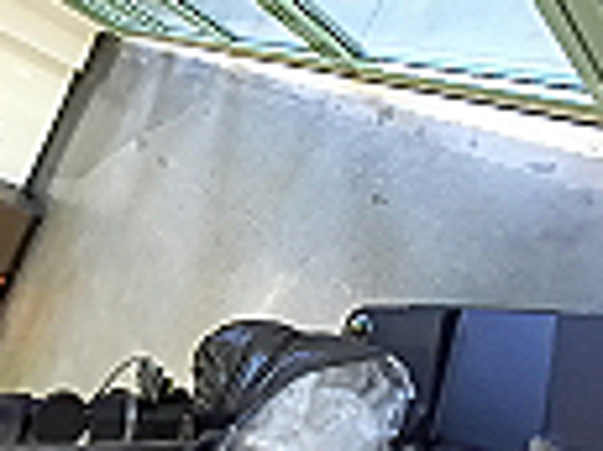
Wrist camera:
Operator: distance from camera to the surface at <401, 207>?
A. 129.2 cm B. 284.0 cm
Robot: A
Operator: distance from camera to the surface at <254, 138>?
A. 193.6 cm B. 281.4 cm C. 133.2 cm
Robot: A
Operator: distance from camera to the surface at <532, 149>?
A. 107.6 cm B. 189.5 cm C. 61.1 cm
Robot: A
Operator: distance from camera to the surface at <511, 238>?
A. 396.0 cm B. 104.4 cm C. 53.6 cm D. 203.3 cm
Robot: B
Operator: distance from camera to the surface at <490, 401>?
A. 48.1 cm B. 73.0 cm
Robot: B
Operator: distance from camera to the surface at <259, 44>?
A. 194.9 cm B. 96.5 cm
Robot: A
